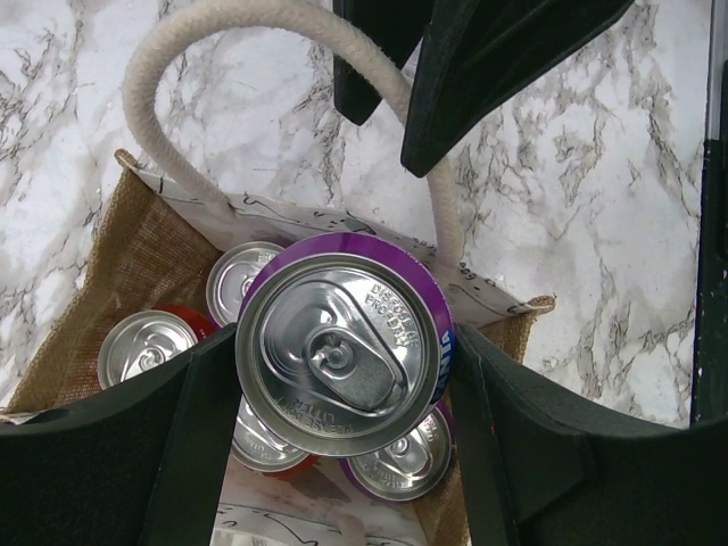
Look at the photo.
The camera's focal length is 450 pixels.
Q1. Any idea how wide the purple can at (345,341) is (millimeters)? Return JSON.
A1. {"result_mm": 56}

